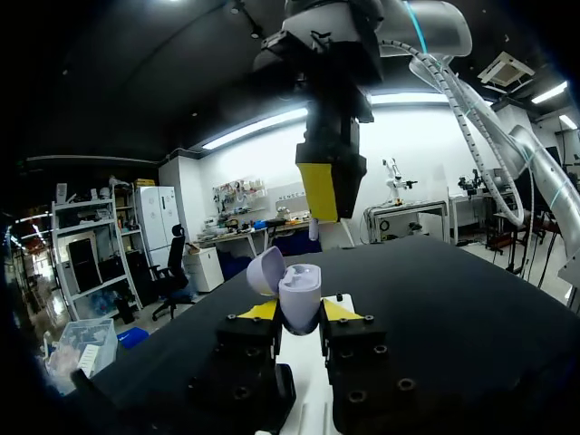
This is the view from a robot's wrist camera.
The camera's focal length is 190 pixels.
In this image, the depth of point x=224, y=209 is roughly 3.52 metres.
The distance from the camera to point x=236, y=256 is 3.27 metres.
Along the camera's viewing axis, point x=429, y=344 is 0.15 metres out.
